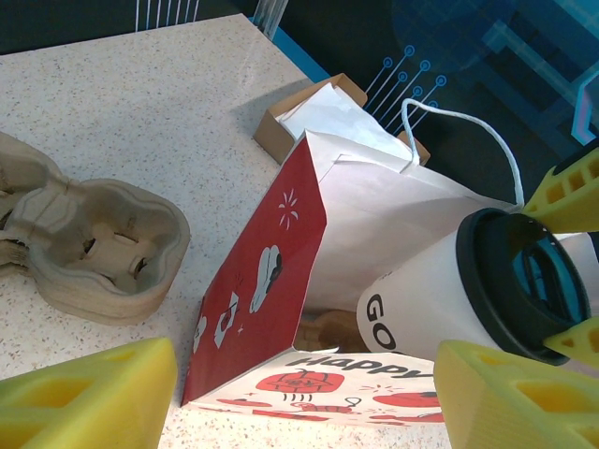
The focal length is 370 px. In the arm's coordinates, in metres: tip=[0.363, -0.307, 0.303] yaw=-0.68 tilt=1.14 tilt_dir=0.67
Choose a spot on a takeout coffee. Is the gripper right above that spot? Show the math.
Takeout coffee: pixel (421, 299)
Where the gripper would land: (162, 439)
Error right in the picture ~ 0.101 m
Error up in the picture ~ 0.058 m
Picture right, in the arm's axes = (cos(yaw), sin(yaw)) = (cos(-0.68), sin(-0.68)) = (0.778, -0.629)
Picture up, in the arm's axes = (-sin(yaw), cos(yaw)) = (0.629, 0.778)
Move = error right * picture right + error up * picture up = 0.101 * (0.778, -0.629) + 0.058 * (0.629, 0.778) = (0.115, -0.018) m
Goal = tip + move = (0.363, -0.307) + (0.115, -0.018) = (0.478, -0.325) m
Distance to move = sqrt(0.115**2 + (-0.018)**2) = 0.116 m
Lined up (within 0.02 m)? 0.116 >= 0.02, so no
